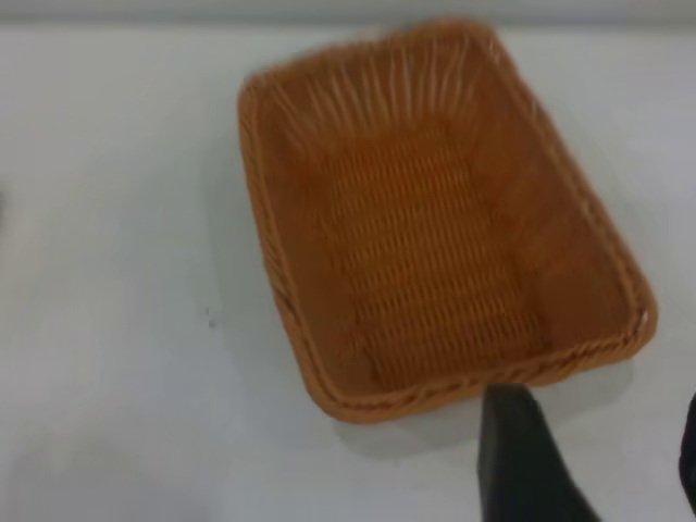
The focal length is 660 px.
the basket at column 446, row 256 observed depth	48.3 centimeters.
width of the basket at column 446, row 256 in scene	20.4 centimeters.
